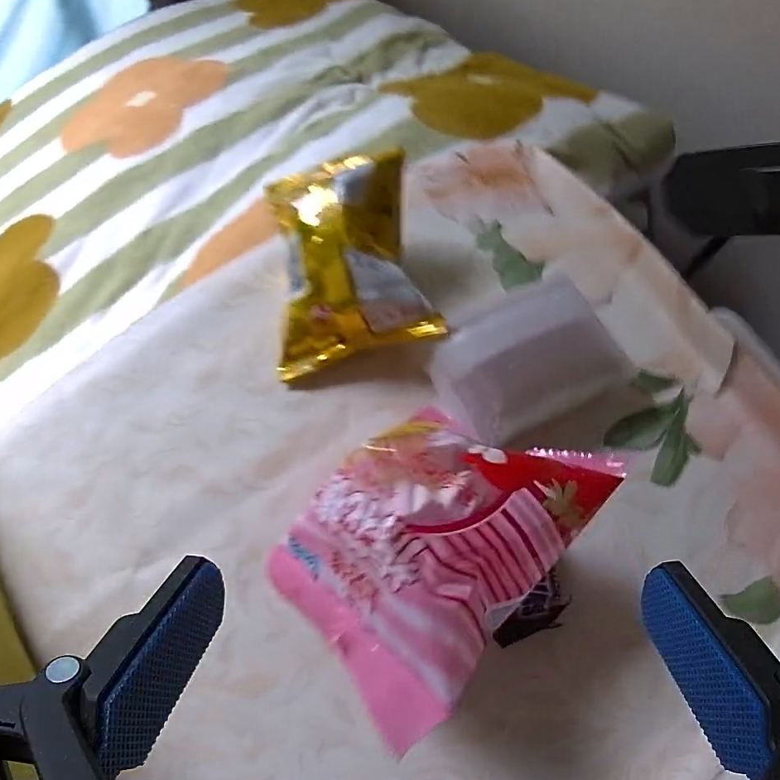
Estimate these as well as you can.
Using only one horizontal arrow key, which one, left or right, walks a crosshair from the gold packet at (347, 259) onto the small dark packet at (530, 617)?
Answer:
Right.
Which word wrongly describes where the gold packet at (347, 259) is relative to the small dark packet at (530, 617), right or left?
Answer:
Right.
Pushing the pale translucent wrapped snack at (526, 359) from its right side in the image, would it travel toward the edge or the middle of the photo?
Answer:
The middle.
